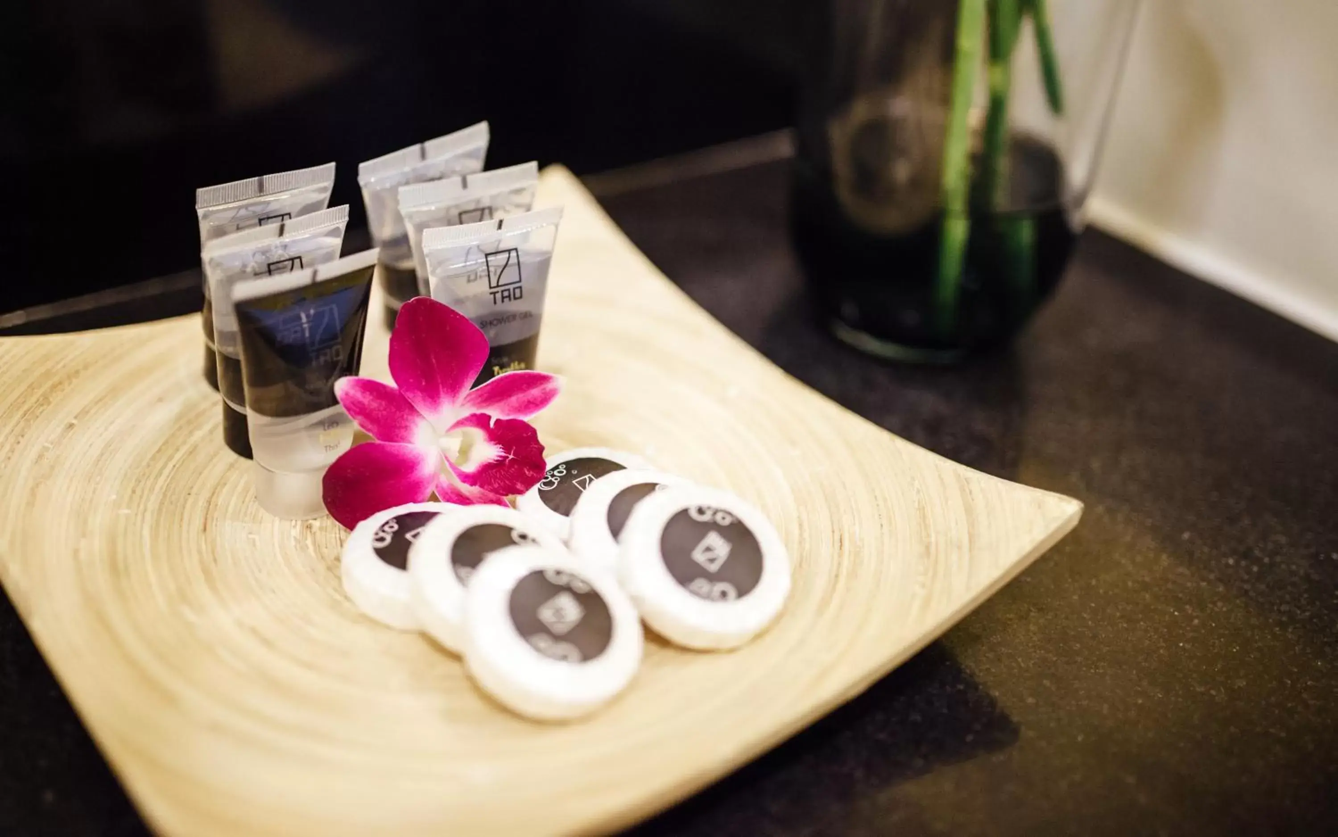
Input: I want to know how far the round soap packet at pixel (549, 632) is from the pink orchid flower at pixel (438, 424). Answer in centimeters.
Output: 9.6 cm
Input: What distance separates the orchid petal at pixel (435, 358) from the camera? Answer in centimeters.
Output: 52.4 cm
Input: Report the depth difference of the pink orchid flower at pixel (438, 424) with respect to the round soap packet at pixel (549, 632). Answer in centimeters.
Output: 6.9 cm
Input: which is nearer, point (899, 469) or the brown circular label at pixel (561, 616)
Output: the brown circular label at pixel (561, 616)
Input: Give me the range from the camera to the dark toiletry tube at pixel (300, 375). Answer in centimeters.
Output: 50.1 cm
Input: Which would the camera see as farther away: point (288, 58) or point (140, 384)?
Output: point (288, 58)
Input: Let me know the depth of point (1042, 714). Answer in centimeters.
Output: 50.8 cm
